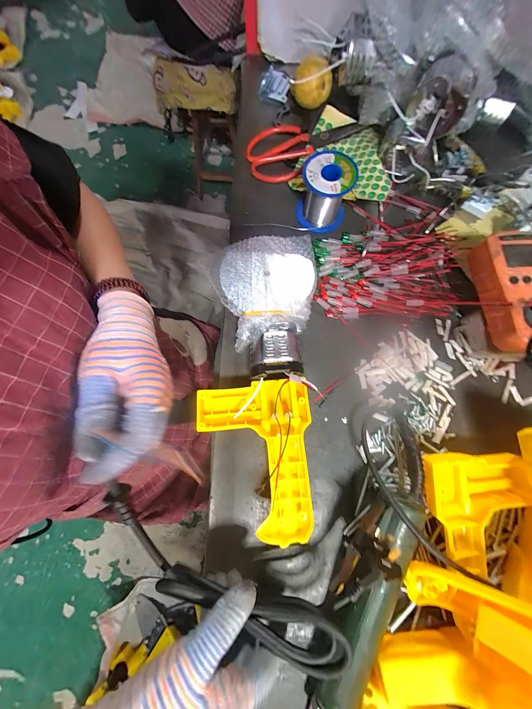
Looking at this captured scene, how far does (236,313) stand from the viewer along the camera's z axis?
0.296 metres

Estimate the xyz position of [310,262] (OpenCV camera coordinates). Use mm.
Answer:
(56, -117, 311)

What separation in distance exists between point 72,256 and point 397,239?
14.15 inches

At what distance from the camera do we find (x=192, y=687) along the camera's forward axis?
0.538ft

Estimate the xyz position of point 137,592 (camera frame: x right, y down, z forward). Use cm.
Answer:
(-45.8, 85.0, 87.9)

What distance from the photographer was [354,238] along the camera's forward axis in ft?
1.093

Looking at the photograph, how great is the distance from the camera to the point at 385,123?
34.3 centimetres

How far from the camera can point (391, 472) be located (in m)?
0.269

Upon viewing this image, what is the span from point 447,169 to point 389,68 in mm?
145

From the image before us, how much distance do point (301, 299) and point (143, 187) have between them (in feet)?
5.376

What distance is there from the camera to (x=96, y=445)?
6.48 inches

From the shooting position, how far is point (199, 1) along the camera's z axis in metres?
0.693

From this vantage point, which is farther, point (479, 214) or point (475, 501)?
point (479, 214)

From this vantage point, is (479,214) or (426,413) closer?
(426,413)

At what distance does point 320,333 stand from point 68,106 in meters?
2.533

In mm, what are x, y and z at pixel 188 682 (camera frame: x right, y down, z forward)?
(-52, 219, 164)

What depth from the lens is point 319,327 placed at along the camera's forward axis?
31.4 cm

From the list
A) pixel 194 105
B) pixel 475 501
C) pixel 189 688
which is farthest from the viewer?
pixel 194 105

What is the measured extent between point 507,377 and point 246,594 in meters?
0.365

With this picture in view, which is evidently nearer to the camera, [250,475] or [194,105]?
[250,475]

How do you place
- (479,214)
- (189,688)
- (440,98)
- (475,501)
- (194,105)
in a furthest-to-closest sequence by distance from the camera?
(194,105) → (479,214) → (440,98) → (475,501) → (189,688)

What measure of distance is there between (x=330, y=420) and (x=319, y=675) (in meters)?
0.200

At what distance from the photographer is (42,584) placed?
0.896 metres
